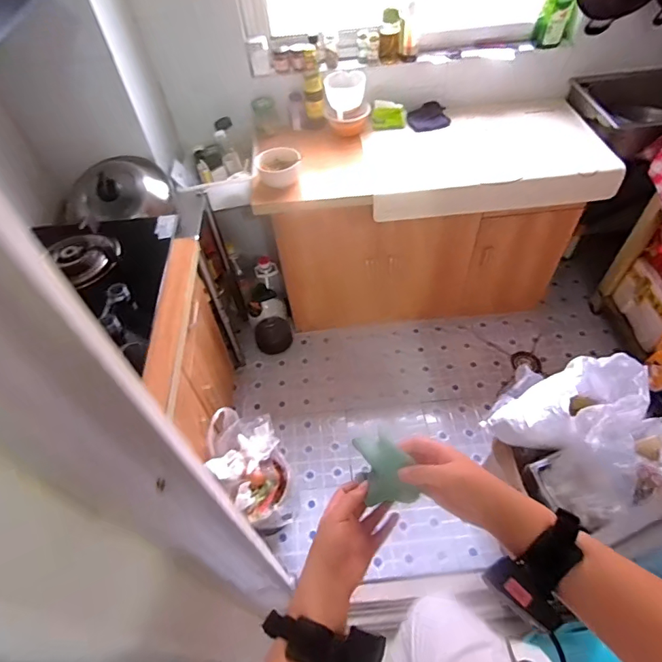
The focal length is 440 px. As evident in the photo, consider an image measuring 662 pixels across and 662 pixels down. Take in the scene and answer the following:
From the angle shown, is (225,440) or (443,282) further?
(443,282)

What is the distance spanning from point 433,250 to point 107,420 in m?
1.46

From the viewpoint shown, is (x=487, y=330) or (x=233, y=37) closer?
(x=233, y=37)

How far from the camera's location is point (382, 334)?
1846 millimetres

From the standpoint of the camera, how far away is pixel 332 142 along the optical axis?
64.62 inches

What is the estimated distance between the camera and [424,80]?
156.7 cm

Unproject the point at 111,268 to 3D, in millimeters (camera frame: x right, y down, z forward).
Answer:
(-538, -154, 1069)

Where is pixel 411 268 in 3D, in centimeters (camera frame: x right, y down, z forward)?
(31.2, -24.4, 168.9)

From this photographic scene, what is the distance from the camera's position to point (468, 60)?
1546 mm

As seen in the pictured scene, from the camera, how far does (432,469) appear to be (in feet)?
1.61

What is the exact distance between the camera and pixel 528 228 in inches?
62.02

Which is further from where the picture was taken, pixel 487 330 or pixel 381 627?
pixel 487 330

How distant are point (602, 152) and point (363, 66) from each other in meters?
0.85

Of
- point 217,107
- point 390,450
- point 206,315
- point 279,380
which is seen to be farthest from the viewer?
point 279,380

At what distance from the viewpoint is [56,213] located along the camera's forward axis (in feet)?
4.41

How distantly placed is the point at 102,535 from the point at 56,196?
1.34 meters

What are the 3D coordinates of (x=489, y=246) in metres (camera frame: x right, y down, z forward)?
(0.585, -0.312, 1.606)

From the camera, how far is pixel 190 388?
118.8 centimetres

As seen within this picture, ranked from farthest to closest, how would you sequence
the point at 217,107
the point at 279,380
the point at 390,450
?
the point at 279,380 → the point at 217,107 → the point at 390,450

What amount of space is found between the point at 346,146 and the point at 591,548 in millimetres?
1527

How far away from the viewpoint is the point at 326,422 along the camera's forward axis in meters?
1.76

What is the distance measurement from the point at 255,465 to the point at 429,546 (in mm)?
601

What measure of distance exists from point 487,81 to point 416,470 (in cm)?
161.8
